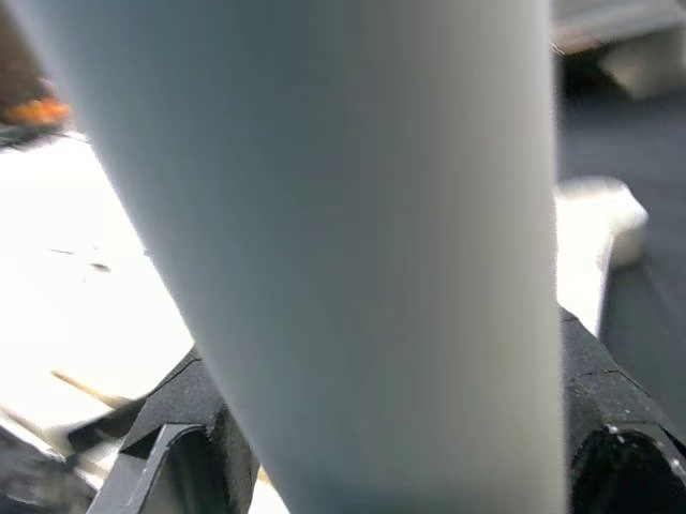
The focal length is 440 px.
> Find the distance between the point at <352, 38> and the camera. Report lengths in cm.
about 3.9 centimetres
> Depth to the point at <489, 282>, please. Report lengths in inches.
about 2.0 inches
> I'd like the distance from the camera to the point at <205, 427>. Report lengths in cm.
about 6.4 centimetres
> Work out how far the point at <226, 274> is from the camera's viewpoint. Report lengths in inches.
about 2.0 inches
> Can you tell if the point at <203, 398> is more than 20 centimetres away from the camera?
no
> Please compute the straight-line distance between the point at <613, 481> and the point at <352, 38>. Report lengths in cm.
about 7.0 centimetres
